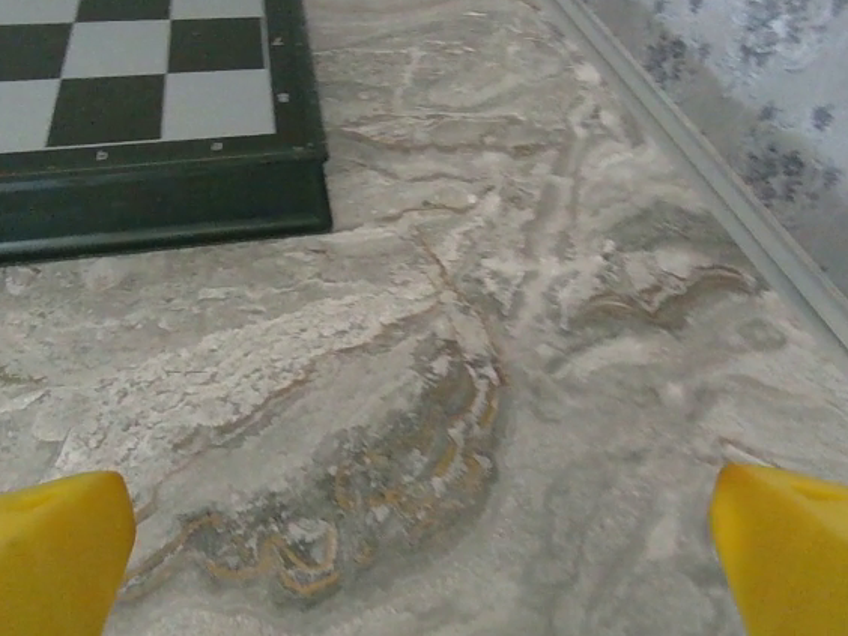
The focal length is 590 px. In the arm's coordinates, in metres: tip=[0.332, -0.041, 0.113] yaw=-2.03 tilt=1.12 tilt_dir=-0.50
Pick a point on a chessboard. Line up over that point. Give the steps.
Chessboard: at (125, 93)
Where the gripper would land: (402, 606)
Offset right in the image: about -0.110 m
Offset up in the image: about 0.169 m
Image right, in the arm's axes = (cos(yaw), sin(yaw)) = (cos(-2.03), sin(-2.03)) = (-0.443, -0.896)
Image up, in the arm's axes = (-sin(yaw), cos(yaw)) = (0.896, -0.443)
Move = offset right * image right + offset up * image up = -0.110 * (-0.443, -0.896) + 0.169 * (0.896, -0.443) = (0.200, 0.024) m
Goal = tip + move = (0.332, -0.041) + (0.200, 0.024) = (0.532, -0.017) m
Length of the move = sqrt(0.200^2 + 0.024^2) = 0.201 m
Lined up already (within 0.02 m)? 0.201 >= 0.02, so no
